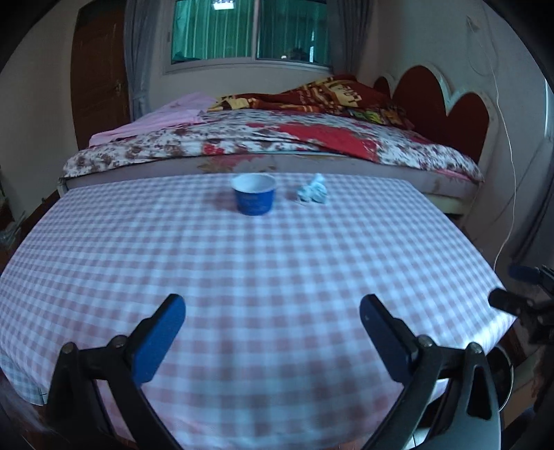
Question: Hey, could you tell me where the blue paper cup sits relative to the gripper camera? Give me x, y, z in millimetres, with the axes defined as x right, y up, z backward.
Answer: (-26, 67, -336)

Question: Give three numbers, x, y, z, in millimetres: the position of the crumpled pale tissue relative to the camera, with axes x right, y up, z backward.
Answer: (85, 90, -409)

